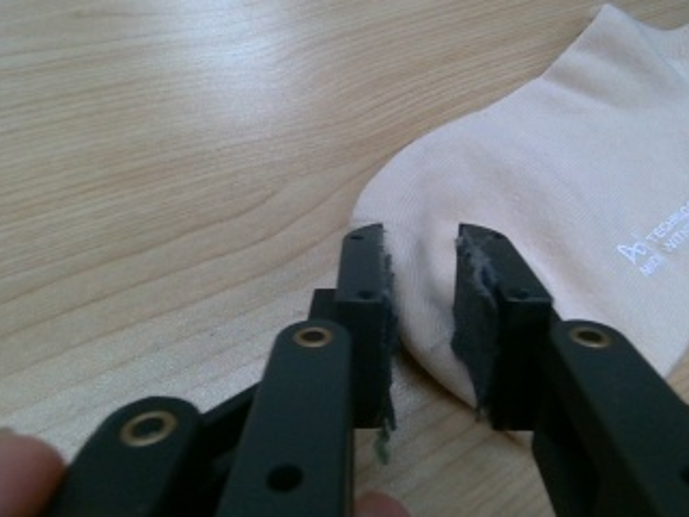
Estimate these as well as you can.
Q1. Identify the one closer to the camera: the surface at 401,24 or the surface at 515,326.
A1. the surface at 515,326

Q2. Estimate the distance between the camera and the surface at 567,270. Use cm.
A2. approximately 10.1 cm

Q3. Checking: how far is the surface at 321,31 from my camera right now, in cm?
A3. approximately 16.1 cm

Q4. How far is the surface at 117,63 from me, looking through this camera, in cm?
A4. approximately 14.8 cm

